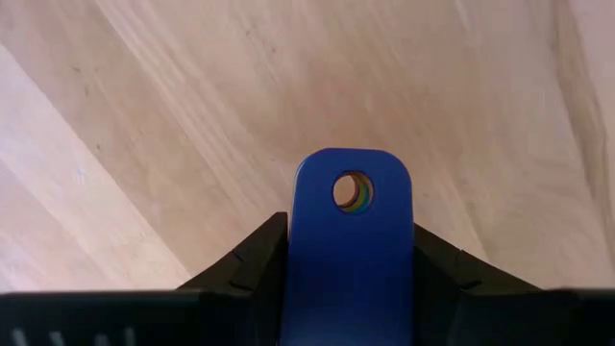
[request] Compute the distance from the fingertips to the dark blue handle at (317, 239). No need to be exact. Tell me briefly.
[reply] My estimate: 3 centimetres.
